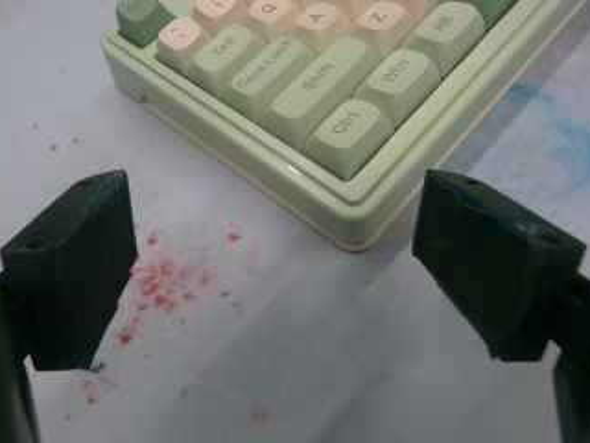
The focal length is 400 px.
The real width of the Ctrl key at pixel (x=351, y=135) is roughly 2.2 cm.
